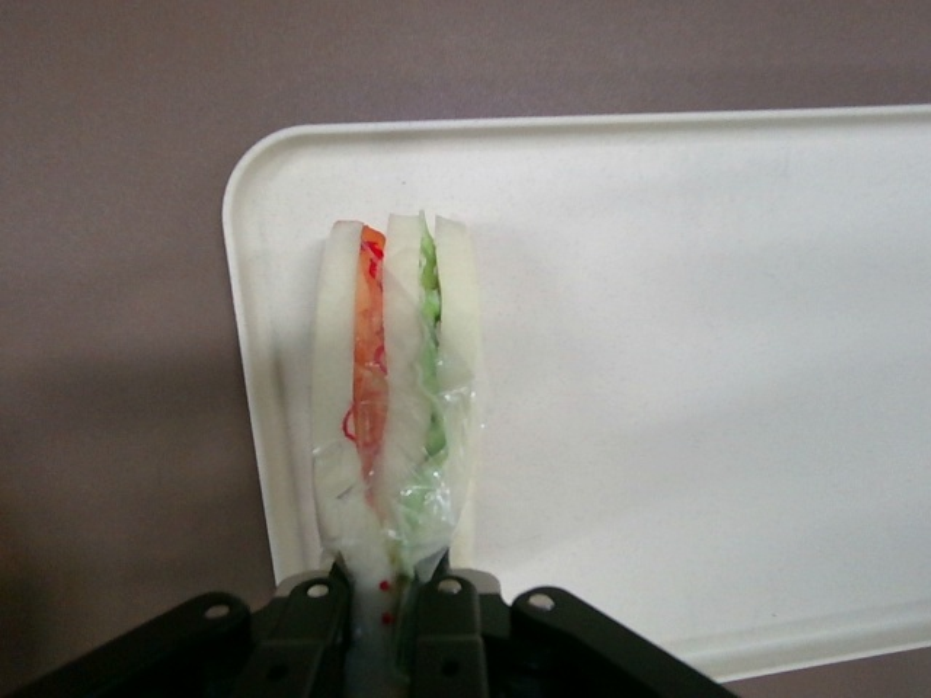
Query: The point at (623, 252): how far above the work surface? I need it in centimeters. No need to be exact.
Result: 0
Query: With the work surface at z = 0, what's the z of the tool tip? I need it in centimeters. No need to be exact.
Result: 9
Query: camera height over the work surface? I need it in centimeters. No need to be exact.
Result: 24
